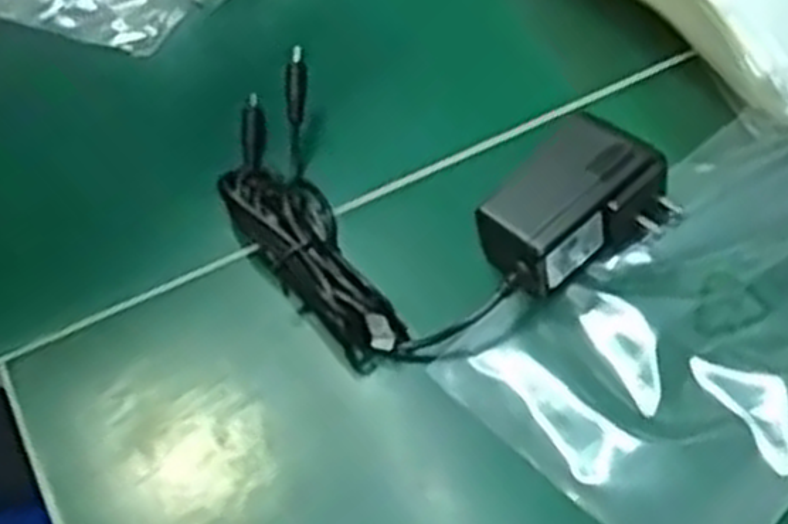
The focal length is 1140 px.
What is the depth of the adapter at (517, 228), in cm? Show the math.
Endpoints: (228, 211), (675, 211)
Real span ≈ 18.0 cm
Span in the image = 675 - 228 = 447 px
Distance = focal length * real span / span in the image = 1140 * 18.0 / 447 = 45.9 cm
